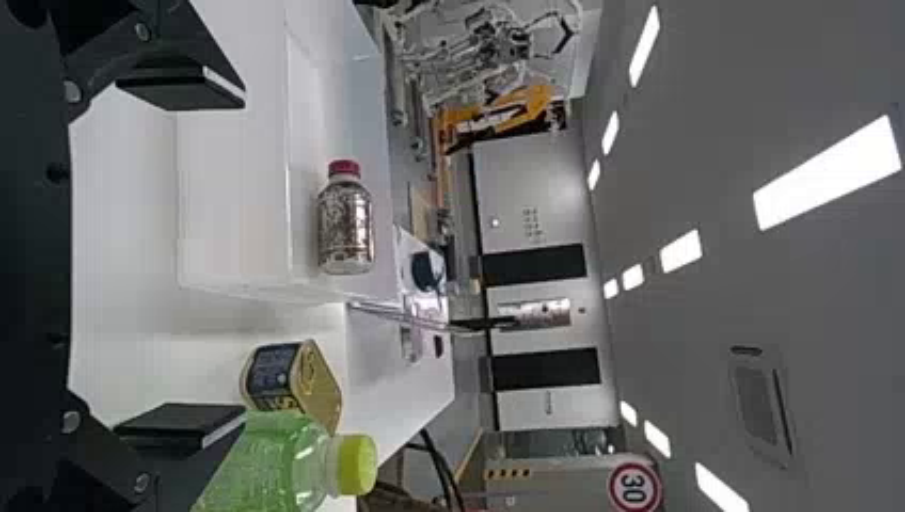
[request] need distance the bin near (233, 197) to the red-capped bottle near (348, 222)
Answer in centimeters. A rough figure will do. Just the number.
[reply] 19
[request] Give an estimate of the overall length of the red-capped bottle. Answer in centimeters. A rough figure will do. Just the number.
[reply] 13
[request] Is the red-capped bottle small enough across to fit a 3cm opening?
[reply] No
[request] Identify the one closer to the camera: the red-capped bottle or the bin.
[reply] bin
